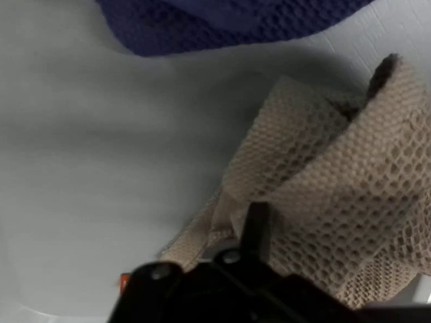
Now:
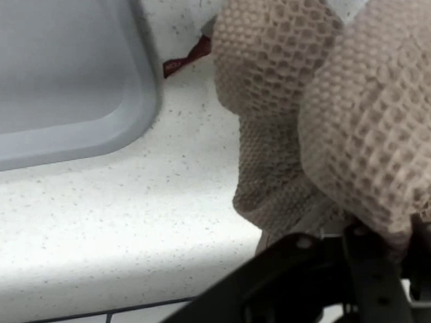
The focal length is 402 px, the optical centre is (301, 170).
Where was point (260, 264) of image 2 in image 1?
on the gripper
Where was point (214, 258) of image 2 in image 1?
out of view
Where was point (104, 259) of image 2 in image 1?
out of view
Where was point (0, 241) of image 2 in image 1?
out of view
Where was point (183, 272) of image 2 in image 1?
out of view
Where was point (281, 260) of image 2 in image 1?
on the gripper
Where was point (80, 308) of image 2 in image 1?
out of view
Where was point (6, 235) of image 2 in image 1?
out of view
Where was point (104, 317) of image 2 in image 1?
out of view
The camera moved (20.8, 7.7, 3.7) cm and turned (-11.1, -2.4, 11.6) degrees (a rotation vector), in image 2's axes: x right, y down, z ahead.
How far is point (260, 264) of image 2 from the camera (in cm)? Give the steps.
Same point in image 1: it moves with the camera, so can't triangulate
Estimated depth ≈ 10.9 cm
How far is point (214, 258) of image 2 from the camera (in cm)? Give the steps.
Same point in image 1: out of view, so can't triangulate
Estimated depth ≈ 41.0 cm
